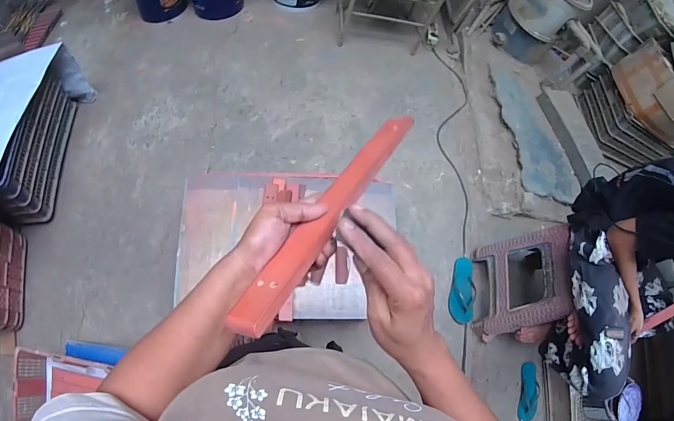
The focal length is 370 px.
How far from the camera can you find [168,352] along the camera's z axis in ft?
0.92

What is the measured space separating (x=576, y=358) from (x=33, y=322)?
183.1 centimetres

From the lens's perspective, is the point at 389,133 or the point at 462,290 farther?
the point at 462,290

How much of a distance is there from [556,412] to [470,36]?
6.117 ft

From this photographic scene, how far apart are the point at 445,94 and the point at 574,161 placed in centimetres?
71.7

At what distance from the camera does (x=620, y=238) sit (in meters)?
0.75

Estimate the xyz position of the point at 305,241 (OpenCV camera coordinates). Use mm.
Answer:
(-27, 27, 327)

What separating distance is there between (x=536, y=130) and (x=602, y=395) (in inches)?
51.54

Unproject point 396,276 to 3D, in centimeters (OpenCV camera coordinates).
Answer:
(4.7, 5.2, 29.0)

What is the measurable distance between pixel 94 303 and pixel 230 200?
0.71m

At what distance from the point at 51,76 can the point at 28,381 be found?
3.682ft

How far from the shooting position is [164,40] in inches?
61.31

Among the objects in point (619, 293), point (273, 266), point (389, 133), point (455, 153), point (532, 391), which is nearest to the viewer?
point (273, 266)

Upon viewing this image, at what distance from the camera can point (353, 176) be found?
1.349 feet

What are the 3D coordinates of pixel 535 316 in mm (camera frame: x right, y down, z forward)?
(647, 319, 1049)

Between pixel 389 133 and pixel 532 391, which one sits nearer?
pixel 389 133

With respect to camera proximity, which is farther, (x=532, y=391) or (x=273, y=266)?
(x=532, y=391)

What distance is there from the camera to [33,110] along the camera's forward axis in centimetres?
98.0

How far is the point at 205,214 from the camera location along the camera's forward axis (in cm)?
95.0

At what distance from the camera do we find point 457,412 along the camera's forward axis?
0.30m

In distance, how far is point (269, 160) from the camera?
4.579 ft

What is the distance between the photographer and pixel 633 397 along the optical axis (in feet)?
3.22

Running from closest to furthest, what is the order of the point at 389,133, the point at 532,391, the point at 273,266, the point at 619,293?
the point at 273,266 → the point at 389,133 → the point at 619,293 → the point at 532,391
